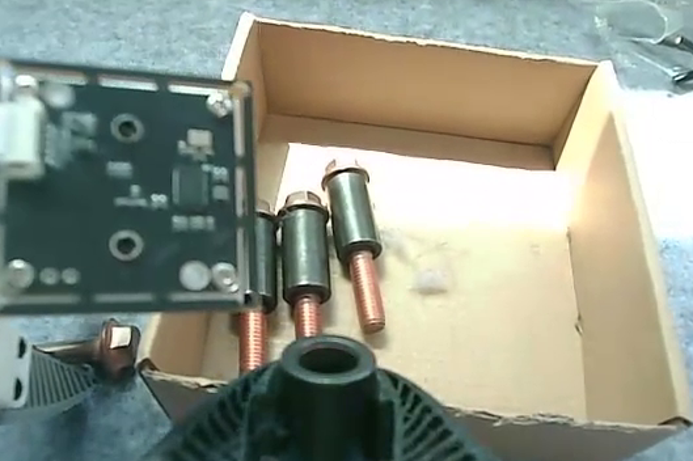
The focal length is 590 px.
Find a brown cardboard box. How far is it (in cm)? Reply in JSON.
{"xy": [495, 153], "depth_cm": 27.7}
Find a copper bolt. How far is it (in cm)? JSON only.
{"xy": [307, 307], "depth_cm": 21.2}
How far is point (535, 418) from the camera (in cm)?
16.0
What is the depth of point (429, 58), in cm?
24.6
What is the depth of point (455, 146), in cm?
27.7
